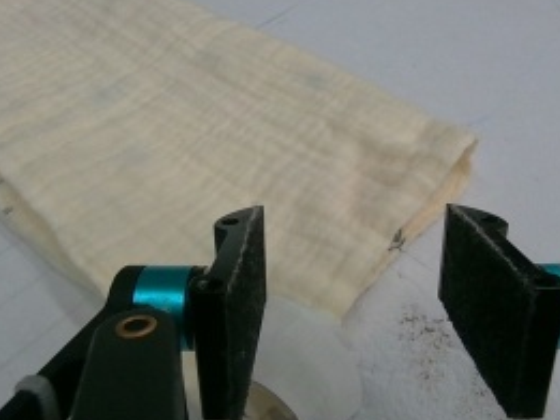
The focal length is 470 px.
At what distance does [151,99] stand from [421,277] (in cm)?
14.8

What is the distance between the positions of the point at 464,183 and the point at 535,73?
97 millimetres

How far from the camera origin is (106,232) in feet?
0.574

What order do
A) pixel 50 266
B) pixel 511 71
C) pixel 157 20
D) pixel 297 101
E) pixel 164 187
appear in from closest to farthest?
1. pixel 50 266
2. pixel 164 187
3. pixel 297 101
4. pixel 511 71
5. pixel 157 20

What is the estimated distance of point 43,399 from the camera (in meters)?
0.062

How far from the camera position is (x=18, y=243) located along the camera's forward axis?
0.173 metres

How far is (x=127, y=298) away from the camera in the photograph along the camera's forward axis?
79 millimetres

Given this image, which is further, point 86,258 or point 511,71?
point 511,71

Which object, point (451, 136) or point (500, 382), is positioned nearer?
point (500, 382)

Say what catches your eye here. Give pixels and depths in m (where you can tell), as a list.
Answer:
- pale rolled scrap (307, 382)
- cloth (119, 131): 0.210 m

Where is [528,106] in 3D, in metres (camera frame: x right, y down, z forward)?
(0.121, -0.051, 0.222)

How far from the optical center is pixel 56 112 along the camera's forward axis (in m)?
0.219

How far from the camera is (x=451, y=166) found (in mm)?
168

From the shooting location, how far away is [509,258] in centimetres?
7.6

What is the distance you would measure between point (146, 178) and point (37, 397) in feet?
0.451

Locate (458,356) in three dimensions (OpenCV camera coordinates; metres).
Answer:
(0.056, 0.046, 0.143)

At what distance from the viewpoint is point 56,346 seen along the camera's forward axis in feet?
0.484

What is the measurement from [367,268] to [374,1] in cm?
19.6
